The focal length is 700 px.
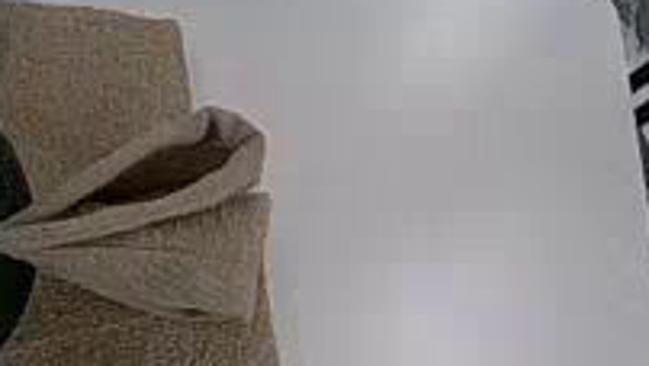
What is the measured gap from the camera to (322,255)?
35.8 centimetres

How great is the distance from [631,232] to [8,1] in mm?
453

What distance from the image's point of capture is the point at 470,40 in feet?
1.810

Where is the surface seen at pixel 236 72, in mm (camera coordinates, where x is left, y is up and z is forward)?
(50, 61, 393)

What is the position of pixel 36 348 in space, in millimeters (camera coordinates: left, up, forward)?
(103, -59, 237)

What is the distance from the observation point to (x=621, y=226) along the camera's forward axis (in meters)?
0.536

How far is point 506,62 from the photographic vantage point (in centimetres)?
56.5

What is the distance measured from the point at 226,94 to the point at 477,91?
0.706 feet

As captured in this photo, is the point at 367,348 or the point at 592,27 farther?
the point at 592,27

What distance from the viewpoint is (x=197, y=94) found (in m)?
0.368

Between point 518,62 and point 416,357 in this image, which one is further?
point 518,62

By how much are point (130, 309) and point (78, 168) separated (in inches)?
2.63

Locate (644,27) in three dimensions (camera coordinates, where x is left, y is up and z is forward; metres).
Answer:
(-1.389, 0.675, 3.216)

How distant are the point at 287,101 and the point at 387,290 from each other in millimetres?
122

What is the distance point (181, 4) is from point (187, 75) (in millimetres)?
75

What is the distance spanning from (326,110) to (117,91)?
0.463 ft

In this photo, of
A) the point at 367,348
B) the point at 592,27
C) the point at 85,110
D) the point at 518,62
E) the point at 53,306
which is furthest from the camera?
the point at 592,27

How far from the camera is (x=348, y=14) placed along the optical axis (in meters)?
0.480

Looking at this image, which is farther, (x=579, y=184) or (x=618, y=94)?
(x=618, y=94)

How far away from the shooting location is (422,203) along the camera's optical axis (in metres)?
0.423

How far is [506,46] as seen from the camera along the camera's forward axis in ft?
1.901

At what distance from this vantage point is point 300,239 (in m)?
0.355

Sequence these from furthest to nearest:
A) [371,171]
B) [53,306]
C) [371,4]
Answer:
[371,4]
[371,171]
[53,306]
